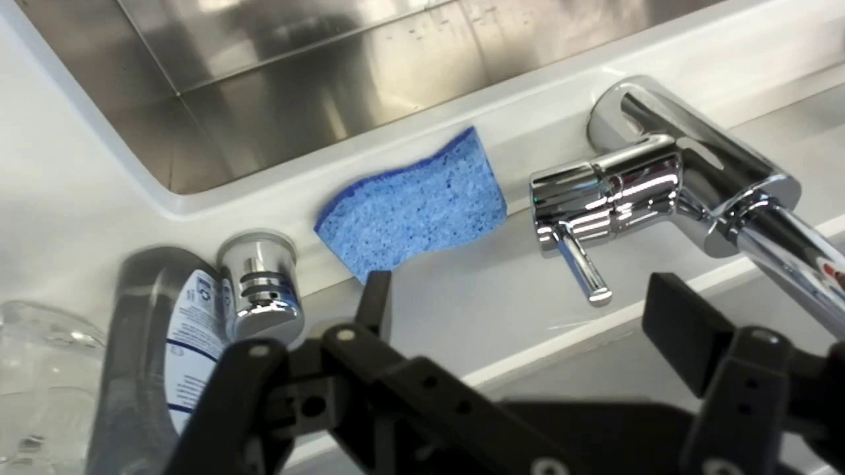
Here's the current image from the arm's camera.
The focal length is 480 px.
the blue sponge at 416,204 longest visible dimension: 10.7 cm
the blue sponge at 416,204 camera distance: 29.0 cm
